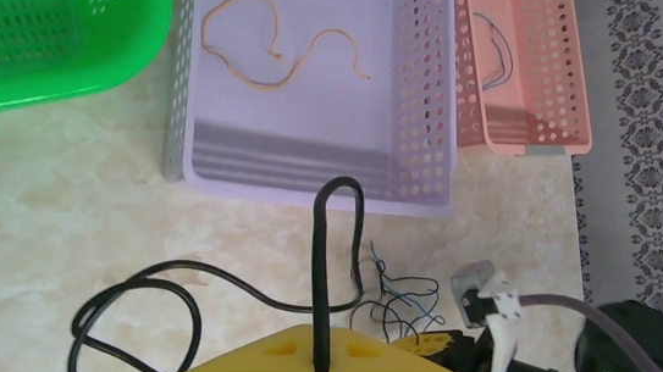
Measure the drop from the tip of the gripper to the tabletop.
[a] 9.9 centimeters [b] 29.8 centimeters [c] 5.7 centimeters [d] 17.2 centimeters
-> b
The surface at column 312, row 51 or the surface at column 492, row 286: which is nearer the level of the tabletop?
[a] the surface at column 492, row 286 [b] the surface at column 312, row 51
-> b
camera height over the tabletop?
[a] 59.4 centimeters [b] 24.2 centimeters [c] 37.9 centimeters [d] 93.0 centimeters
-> c
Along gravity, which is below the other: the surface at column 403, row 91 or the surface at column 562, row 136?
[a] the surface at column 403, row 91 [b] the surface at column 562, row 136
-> a
